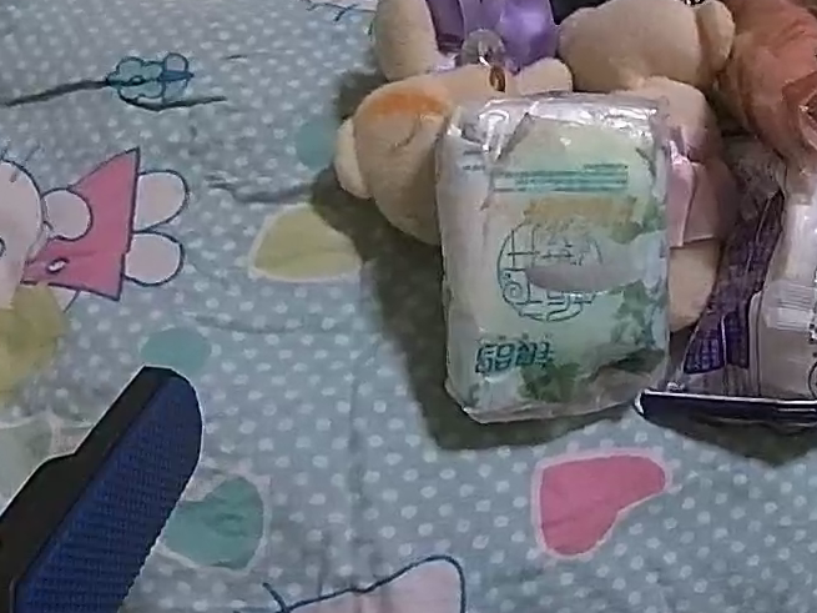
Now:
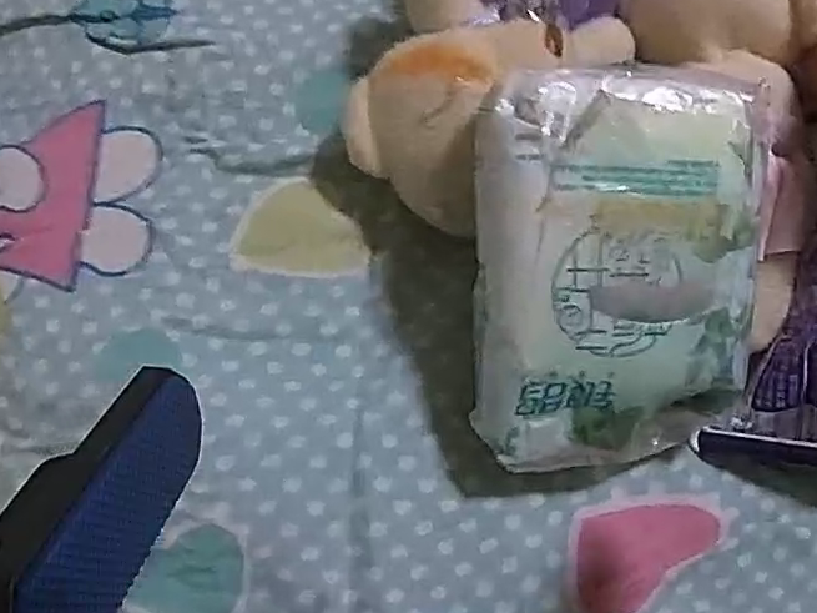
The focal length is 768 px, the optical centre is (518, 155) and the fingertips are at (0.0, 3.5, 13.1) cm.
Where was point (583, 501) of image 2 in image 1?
[543, 453]
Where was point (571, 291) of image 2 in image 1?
[511, 270]
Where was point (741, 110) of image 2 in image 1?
[645, 121]
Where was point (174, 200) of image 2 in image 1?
[199, 225]
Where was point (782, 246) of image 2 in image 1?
[701, 234]
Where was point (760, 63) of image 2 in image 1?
[675, 86]
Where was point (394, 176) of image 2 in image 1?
[376, 196]
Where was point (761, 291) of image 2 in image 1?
[678, 270]
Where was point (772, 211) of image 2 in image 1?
[688, 205]
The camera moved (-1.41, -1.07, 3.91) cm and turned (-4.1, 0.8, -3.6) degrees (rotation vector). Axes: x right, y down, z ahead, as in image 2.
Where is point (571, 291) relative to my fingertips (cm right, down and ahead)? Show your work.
Match in image 1: (511, 270)
Lens distortion: small
Corrected for the turn = (511, 270) rotated by (4.1, -0.8, 3.6) degrees = (495, 213)
Shift in y = 213 - 291 = -78 px
Pixels from centre = 213 - 155 = 58 px
Depth = (focal length · move down - pixels from centre · move ahead) / shift = (768 · (-1.07) - 58 · 3.91) / (-78) = (-821.76 - 226.78) / (-78) = -1048.54 / (-78) = 13.4 cm
Right of the camera = (x - centre x) · depth / focal length = (571 - 518) · 13.4 / 768 = 0.9 cm
Down from the camera = (y - centre y) · depth / focal length = (291 - 155) · 13.4 / 768 = 2.4 cm
Offset = (right, down, depth) - fingertips = (0.9, 2.4, 13.4) - (0.0, 3.5, 13.1) = (0.9, -1.1, 0.3) cm
Between the fingers? maybe
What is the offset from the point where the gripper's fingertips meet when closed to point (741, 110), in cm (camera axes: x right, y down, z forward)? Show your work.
Match in image 1: (645, 121)
Lens distortion: small
Corrected for the turn = (645, 121) rotated by (4.1, -0.8, 3.6) degrees = (638, 74)
Shift in x = 638 - 741 = -103 px
Pixels from centre = 638 - 518 = 120 px
Depth = (focal length · move right - pixels from centre · move ahead) / shift = (768 · (-1.41) - 120 · 3.91) / (-103) = (-1082.88 - 469.2) / (-103) = -1552.08 / (-103) = 15.1 cm
Right of the camera = (x - centre x) · depth / focal length = (741 - 518) · 15.1 / 768 = 4.4 cm
Down from the camera = (y - centre y) · depth / focal length = (110 - 155) · 15.1 / 768 = -0.9 cm
Offset = (right, down, depth) - fingertips = (4.4, -0.9, 15.1) - (0.0, 3.5, 13.1) = (4.4, -4.4, 2.0) cm
Between the fingers? no
